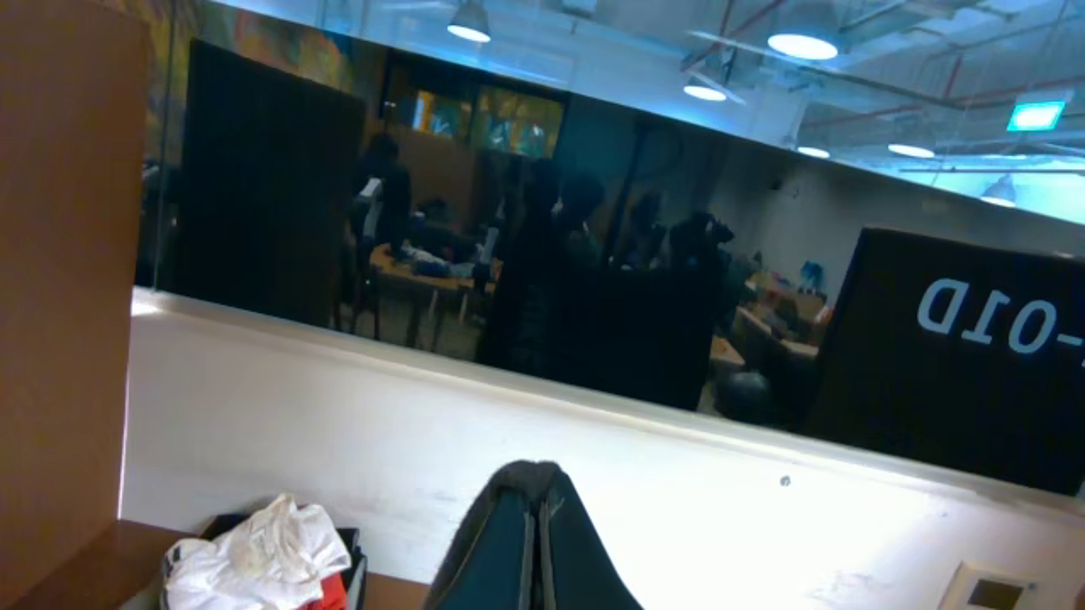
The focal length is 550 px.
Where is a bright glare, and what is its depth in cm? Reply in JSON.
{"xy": [797, 44], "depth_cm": 83.3}
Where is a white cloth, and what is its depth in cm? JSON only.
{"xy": [258, 570], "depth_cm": 72.8}
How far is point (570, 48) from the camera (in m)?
0.822
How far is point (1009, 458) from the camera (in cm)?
90.7
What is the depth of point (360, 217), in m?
0.839
